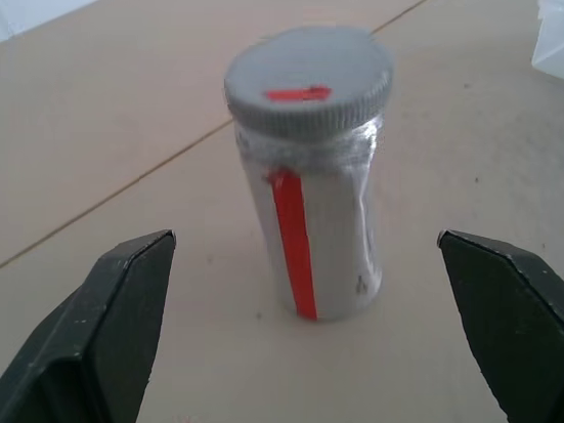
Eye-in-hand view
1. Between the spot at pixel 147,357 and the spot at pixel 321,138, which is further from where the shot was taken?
The spot at pixel 321,138 is further.
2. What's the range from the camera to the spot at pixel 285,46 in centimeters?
12.1 cm or so.
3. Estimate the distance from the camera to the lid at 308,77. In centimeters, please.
Maybe 10.8 cm.
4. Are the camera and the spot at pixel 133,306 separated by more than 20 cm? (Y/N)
N
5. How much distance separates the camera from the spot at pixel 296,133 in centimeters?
Somewhere near 10.3 cm.
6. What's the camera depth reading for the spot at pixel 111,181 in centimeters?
It's about 26.6 cm away.
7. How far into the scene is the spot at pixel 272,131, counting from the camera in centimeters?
Somewhere near 10.5 cm.
